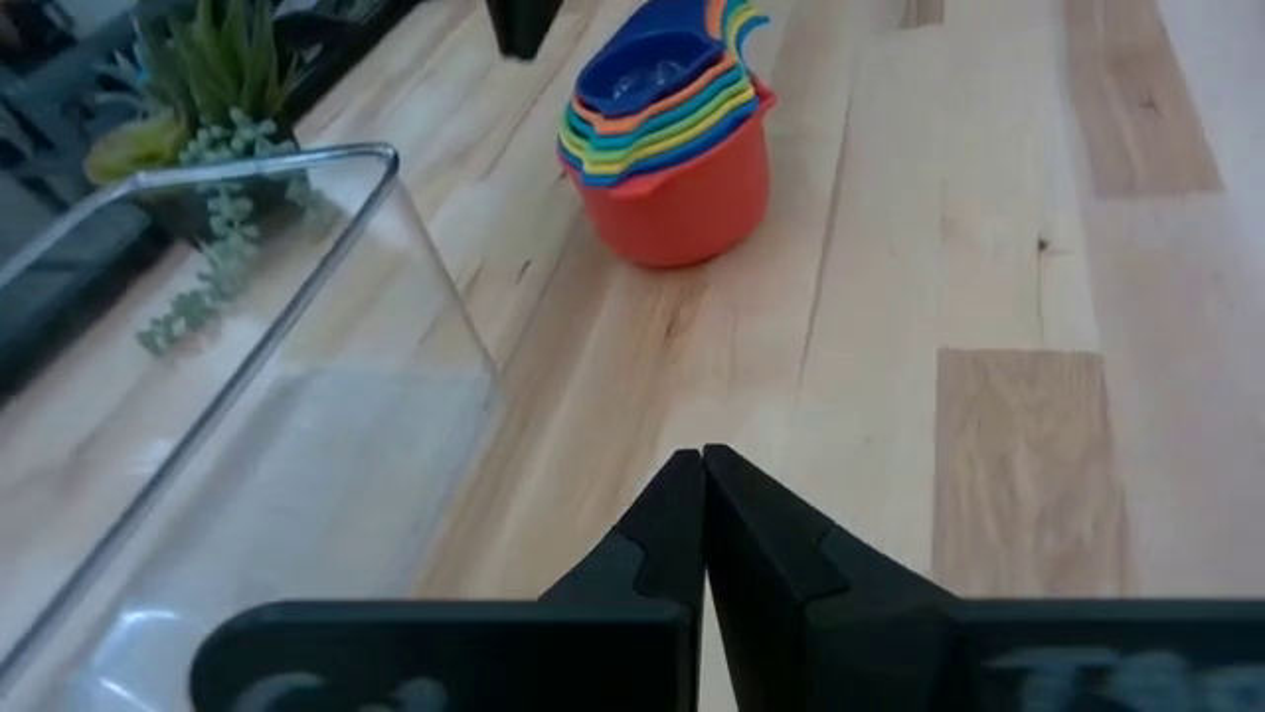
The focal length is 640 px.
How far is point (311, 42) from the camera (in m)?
0.561
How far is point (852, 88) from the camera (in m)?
0.320
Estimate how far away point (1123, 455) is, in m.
0.171
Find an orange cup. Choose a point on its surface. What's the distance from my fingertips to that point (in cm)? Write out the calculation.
Where the fingertips would meet: pixel (698, 475), depth ≈ 11.0 cm
Orange cup: pixel (678, 214), depth ≈ 24.0 cm
Ahead = object depth − fingertip depth = 24.0 − 11.0 = 13.0 cm
Right of the fingertips ≈ 0.5 cm
Down from the fingertips ≈ -7.5 cm
Total distance = √(ahead² + right² + down²) = √(13.0² + 0.5² + (-7.5)²) = 15.0 cm
